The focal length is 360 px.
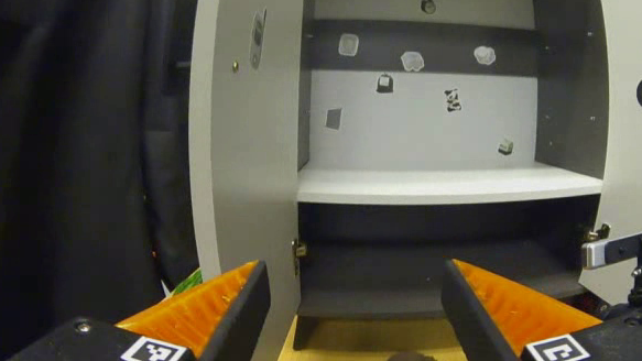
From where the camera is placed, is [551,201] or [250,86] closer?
[250,86]

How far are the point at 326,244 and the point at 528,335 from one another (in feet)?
2.18

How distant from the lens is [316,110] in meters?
0.68

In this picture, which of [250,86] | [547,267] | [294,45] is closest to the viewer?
[250,86]

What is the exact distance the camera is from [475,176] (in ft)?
1.85

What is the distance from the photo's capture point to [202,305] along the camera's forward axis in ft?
0.39

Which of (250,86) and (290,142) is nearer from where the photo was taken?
(250,86)

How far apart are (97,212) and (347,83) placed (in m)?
0.61

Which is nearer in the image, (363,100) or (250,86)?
(250,86)

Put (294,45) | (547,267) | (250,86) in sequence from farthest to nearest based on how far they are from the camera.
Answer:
1. (547,267)
2. (294,45)
3. (250,86)

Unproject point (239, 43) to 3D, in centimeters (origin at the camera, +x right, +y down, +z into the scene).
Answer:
(-5.6, -10.1, 21.3)

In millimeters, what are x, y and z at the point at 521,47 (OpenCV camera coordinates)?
(431, -307, 613)

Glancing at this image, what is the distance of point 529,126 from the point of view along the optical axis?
2.169ft

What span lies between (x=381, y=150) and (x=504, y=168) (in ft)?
0.83

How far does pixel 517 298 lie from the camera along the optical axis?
0.358 ft

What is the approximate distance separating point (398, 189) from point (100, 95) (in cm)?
62.5

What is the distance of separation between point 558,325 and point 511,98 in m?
0.69

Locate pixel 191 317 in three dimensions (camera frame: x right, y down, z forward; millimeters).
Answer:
(-46, 57, 111)

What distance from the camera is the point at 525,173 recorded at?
22.12 inches

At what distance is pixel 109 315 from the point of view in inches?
25.99

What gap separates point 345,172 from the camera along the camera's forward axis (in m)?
0.63

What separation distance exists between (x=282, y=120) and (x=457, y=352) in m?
0.51

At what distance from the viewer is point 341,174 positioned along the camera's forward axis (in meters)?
0.60
